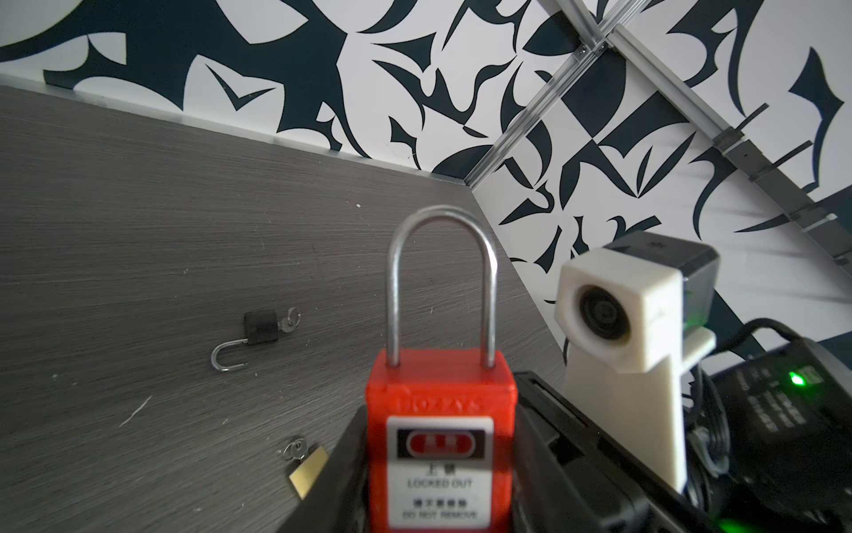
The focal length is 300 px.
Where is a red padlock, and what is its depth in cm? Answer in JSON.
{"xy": [442, 396], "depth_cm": 7.5}
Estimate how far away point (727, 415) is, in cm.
14.3
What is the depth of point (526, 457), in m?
0.073
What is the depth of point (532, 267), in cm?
78.7
